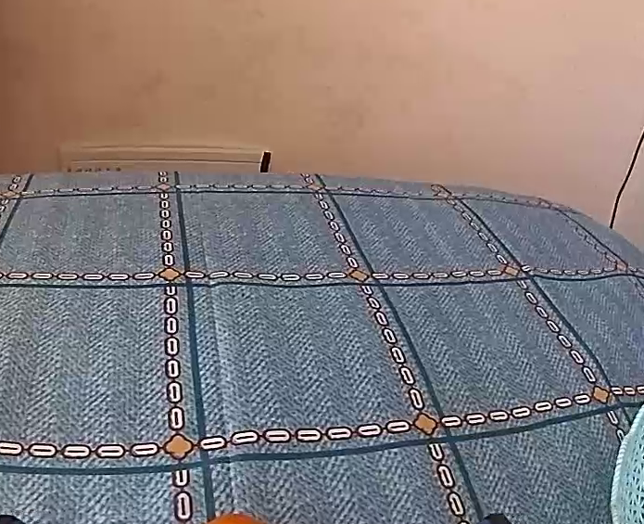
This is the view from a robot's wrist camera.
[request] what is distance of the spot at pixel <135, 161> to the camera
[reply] 1.094 m
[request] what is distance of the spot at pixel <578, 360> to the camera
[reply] 0.348 m
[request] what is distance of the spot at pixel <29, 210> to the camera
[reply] 0.390 m
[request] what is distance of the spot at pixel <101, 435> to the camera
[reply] 0.243 m
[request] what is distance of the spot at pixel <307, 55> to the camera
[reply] 1.061 m
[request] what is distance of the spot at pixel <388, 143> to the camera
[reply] 1.197 m
